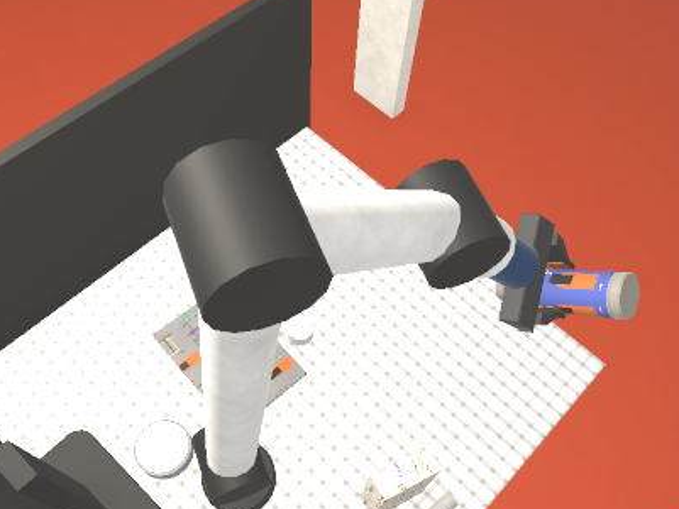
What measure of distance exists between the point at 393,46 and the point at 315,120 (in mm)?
414

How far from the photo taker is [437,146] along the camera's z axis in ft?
7.863

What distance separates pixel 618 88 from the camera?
259.6 cm

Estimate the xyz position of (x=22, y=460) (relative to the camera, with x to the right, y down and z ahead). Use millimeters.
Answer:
(-345, 225, 670)

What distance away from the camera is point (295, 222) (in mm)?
368

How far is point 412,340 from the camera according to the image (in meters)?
1.067

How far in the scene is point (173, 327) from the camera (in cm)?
104.8

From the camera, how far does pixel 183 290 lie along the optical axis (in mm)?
1099

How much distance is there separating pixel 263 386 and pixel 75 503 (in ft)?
1.345

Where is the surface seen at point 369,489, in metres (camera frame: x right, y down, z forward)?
(0.041, 0.319, 0.829)

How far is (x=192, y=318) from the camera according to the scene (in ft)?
3.469

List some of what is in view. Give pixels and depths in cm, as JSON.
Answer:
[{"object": "box", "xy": [400, 481], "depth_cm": 78.0}, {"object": "bottle", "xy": [588, 293], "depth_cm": 69.8}, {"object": "can", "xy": [163, 448], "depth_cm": 92.0}]

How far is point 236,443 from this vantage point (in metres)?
0.657

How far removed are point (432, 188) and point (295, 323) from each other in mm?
533
